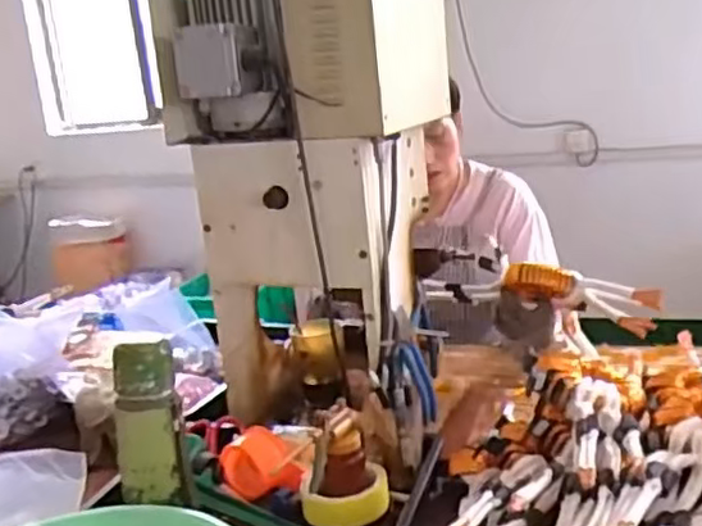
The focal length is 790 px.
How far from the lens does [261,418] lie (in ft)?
3.862

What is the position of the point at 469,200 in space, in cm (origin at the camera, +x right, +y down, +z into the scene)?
(23.2, -12.2, 154.2)

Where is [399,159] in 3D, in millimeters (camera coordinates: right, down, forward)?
(64, -136, 1041)

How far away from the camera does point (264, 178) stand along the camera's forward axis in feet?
3.350

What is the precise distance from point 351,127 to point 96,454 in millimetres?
592

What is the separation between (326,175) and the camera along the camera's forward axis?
0.979 meters

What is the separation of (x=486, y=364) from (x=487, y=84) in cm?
179.4

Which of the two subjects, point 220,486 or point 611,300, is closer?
point 220,486

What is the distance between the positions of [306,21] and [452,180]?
2.082 ft

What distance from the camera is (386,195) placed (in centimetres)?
100.3

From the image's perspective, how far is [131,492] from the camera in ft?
2.846

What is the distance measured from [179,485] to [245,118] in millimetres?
461

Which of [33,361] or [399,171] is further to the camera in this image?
[33,361]

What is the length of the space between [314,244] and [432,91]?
0.274 meters

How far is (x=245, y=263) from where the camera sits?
107.5cm

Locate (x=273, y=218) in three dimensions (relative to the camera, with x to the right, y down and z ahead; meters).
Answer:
(-0.101, -0.058, 1.045)

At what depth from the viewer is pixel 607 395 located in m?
0.838

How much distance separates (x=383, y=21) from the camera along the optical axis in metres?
0.919

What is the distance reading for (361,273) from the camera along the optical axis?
1.004 metres

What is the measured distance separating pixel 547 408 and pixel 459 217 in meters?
0.713

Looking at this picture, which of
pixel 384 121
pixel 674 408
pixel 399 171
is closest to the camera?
pixel 674 408

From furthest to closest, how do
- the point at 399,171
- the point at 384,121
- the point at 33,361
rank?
the point at 33,361
the point at 399,171
the point at 384,121

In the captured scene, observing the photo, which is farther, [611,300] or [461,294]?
[461,294]
